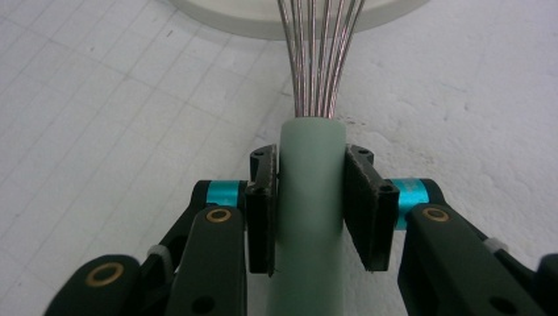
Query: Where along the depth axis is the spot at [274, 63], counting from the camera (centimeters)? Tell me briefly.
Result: The camera is separated from the spot at [274, 63] by 13.8 cm.
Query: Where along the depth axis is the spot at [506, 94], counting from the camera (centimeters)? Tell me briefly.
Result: The camera is separated from the spot at [506, 94] by 12.0 cm.
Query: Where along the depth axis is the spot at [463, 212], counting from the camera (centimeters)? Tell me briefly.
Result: The camera is separated from the spot at [463, 212] by 10.7 cm.
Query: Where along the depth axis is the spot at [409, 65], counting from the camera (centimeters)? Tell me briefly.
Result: The camera is separated from the spot at [409, 65] by 13.0 cm.
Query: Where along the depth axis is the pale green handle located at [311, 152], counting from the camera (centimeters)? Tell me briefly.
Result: The camera is separated from the pale green handle located at [311, 152] by 8.0 cm.
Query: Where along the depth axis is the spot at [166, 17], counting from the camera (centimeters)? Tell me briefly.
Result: The camera is separated from the spot at [166, 17] by 15.6 cm.
